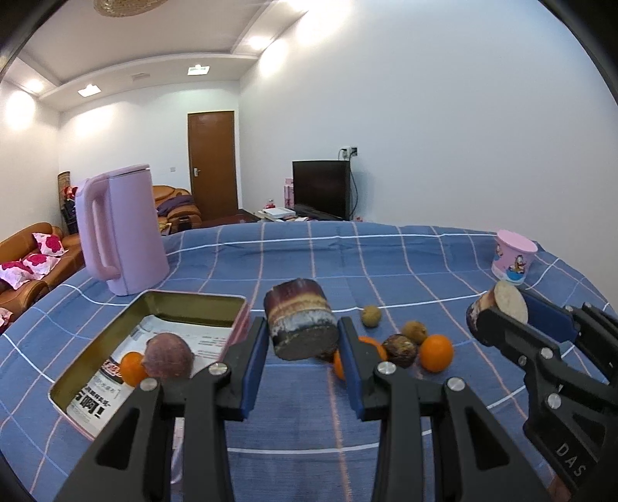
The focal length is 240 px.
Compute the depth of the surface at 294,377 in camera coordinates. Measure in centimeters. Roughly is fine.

20cm.

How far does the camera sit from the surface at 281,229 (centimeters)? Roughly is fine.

45cm.

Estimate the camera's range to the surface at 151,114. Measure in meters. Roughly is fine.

2.85m.

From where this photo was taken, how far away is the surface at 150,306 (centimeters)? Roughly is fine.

26cm.

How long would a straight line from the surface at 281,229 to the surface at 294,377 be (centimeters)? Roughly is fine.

30cm.

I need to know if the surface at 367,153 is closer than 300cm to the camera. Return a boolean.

True

